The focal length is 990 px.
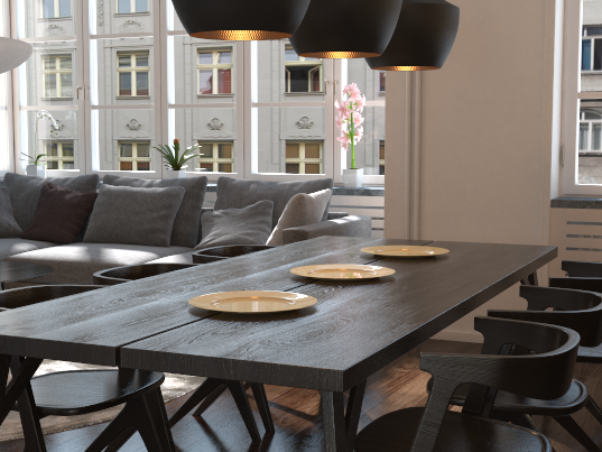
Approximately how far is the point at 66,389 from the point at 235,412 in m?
1.31

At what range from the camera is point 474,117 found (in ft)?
17.9

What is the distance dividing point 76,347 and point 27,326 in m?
0.25

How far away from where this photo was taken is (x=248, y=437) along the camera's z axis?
12.4 ft

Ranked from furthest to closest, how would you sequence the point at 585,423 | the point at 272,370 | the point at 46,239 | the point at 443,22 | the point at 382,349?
the point at 46,239 > the point at 585,423 > the point at 443,22 > the point at 382,349 > the point at 272,370

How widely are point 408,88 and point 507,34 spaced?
605 millimetres

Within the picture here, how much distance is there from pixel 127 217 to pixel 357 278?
3601mm

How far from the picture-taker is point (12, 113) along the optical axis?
7.92m

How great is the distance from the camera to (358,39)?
3.11 metres

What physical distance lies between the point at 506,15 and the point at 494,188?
932 mm

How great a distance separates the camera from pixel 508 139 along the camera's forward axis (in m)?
5.38

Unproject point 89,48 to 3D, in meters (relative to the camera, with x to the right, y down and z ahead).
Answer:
(-1.61, -1.35, 7.57)

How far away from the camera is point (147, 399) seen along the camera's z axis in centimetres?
328

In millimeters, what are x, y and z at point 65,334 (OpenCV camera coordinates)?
(-558, 258, 2345)

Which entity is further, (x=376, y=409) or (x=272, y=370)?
(x=376, y=409)

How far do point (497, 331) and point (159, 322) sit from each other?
2.89 feet

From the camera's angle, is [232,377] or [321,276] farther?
[321,276]

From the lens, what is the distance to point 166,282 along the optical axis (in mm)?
3198

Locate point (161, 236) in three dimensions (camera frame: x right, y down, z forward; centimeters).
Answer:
(-90, 7, 639)

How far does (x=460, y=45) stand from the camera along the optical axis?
5445 mm

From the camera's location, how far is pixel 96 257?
5.96 m

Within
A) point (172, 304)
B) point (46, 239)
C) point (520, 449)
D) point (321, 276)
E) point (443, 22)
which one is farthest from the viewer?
point (46, 239)

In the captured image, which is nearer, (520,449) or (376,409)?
(520,449)
